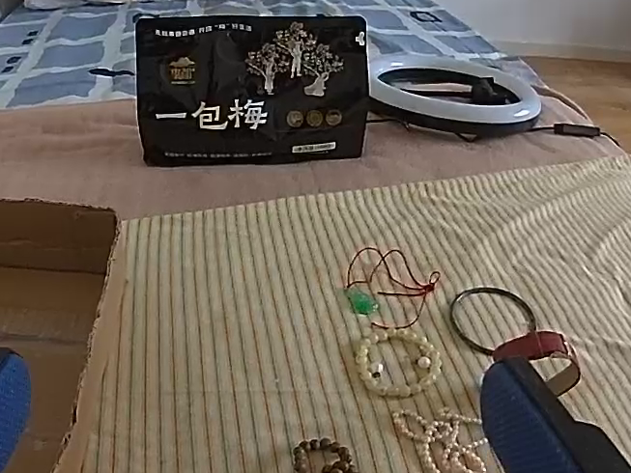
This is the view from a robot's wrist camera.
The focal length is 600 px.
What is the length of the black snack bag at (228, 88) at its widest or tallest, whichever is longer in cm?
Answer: About 23.4 centimeters
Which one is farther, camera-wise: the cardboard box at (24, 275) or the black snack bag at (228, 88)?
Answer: The black snack bag
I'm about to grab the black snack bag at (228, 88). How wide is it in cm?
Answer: About 14.9 centimeters
